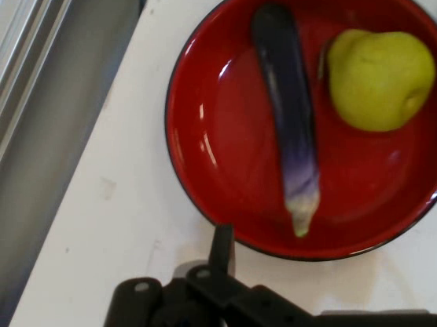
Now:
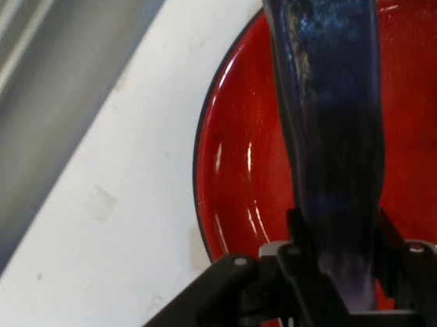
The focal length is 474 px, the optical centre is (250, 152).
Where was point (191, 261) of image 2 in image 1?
[175, 211]
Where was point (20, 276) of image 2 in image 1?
[53, 254]
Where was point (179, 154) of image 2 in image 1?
[155, 142]
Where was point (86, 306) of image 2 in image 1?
[106, 262]
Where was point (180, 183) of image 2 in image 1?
[159, 161]
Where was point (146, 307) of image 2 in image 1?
[150, 250]
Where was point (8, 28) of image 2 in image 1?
[16, 84]
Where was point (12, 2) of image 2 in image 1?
[18, 65]
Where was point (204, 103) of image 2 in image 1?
[166, 99]
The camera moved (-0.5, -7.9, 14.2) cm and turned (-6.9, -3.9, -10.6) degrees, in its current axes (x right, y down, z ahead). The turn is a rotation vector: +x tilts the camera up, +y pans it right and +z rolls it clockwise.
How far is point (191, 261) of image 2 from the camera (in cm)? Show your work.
Match in image 1: (175, 211)
Lens distortion: small
Without the rotation = (175, 211) rotated by (6.9, 3.9, 10.6) degrees = (204, 142)
Parallax in y = 142 - 261 = -119 px
Pixels from centre = 142 - 152 = -10 px
Depth = (focal length × move down - pixels from centre × move ahead) / parallax = (474 × (-7.9) - (-10) × 14.2) / (-119) = (-3744.6 - (-142)) / (-119) = -3602.6 / (-119) = 30.3 cm
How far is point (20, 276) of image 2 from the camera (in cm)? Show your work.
Match in image 1: (53, 254)
Lens distortion: small
Without the rotation = (53, 254) rotated by (6.9, 3.9, 10.6) degrees = (83, 161)
Parallax in y = 161 - 276 = -115 px
Pixels from centre = 161 - 152 = 9 px
Depth = (focal length × move down - pixels from centre × move ahead) / parallax = (474 × (-7.9) - 9 × 14.2) / (-115) = (-3744.6 - 127.8) / (-115) = -3872.4 / (-115) = 33.7 cm
